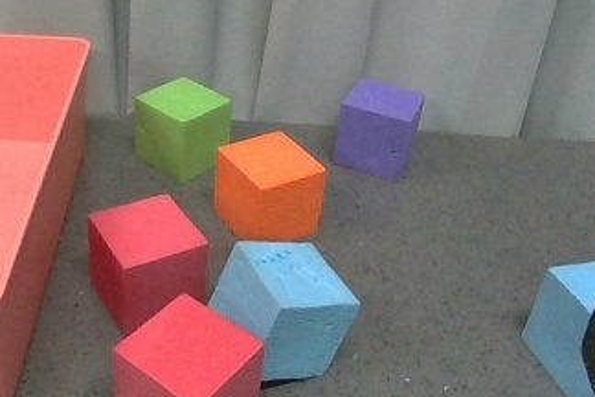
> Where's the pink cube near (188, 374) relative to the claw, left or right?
left
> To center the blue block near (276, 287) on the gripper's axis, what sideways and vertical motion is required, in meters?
0.033 to the right, 0.189 down
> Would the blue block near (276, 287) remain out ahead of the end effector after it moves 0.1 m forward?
Yep.
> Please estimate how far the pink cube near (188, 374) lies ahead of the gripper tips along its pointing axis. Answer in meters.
0.202
